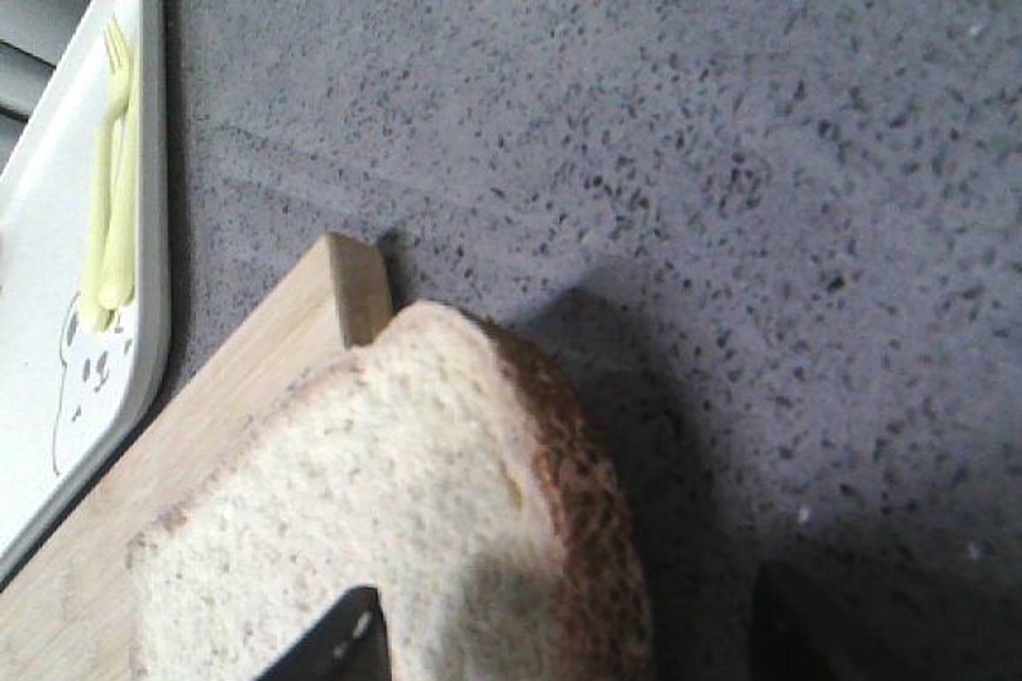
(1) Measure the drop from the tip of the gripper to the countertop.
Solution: 3.2 cm
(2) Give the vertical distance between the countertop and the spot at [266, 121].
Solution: 0.0 cm
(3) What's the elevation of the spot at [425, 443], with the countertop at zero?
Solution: 3.3 cm
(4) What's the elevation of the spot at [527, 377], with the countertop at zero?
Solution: 3.0 cm
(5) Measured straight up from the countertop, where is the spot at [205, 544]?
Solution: 3.5 cm
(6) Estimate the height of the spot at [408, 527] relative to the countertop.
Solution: 3.3 cm
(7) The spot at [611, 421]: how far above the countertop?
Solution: 0.0 cm
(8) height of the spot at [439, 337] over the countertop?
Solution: 3.3 cm
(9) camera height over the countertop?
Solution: 12.0 cm
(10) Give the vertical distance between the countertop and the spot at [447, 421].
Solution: 3.3 cm
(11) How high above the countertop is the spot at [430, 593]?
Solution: 3.3 cm
